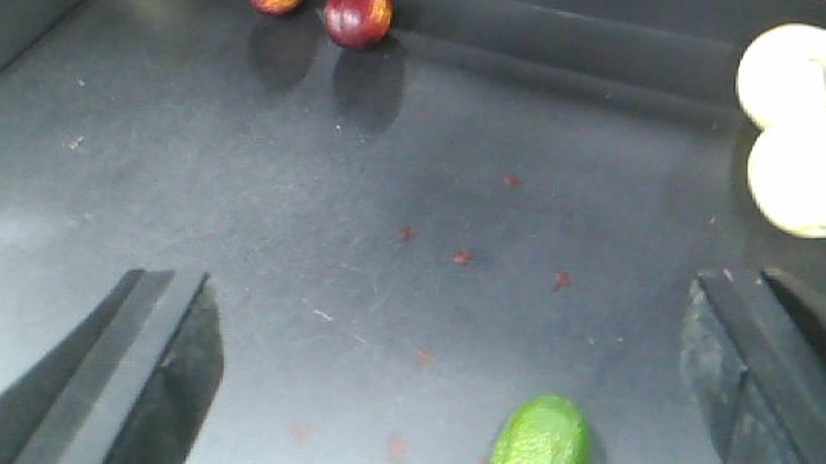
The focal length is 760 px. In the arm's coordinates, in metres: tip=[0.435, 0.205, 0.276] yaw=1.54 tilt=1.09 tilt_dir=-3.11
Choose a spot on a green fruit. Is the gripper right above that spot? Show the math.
Green fruit: at (539, 463)
Where the gripper would land: below the picture
Gap right in the picture ~ 0.014 m
Gap up in the picture ~ 0.073 m
Picture right, in the arm's axes = (cos(yaw), sin(yaw)) = (cos(1.54), sin(1.54)) = (0.031, 1.000)
Picture up, in the arm's axes = (-sin(yaw), cos(yaw)) = (-1.000, 0.031)
Move = gap right * picture right + gap up * picture up = 0.014 * (0.031, 1.000) + 0.073 * (-1.000, 0.031) = (-0.073, 0.016) m
New position = tip + move = (0.435, 0.205) + (-0.073, 0.016) = (0.362, 0.221) m
Length of the move = sqrt((-0.073)**2 + 0.016**2) = 0.075 m
Lined up (within 0.02 m)? 0.075 >= 0.02, so no
